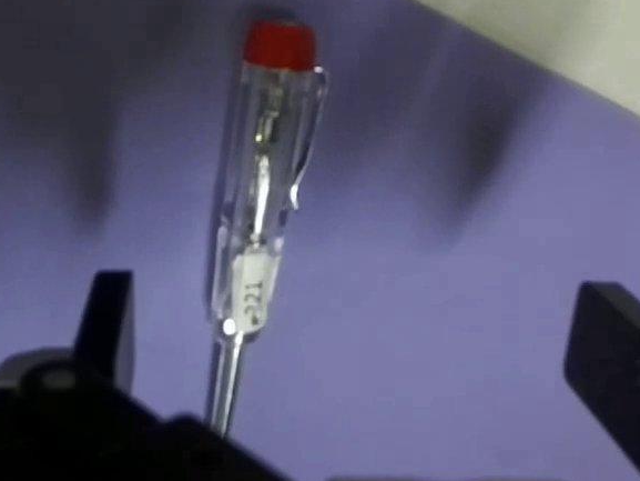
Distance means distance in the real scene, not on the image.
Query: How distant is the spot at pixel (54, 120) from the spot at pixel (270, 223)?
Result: Around 0.054 m.
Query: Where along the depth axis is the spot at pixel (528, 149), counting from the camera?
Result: Around 0.212 m.
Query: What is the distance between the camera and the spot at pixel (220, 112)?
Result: Around 0.187 m.
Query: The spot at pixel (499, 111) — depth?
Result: Around 0.206 m.
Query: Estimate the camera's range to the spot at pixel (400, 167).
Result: Around 0.204 m.
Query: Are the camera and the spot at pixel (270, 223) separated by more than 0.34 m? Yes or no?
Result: No.
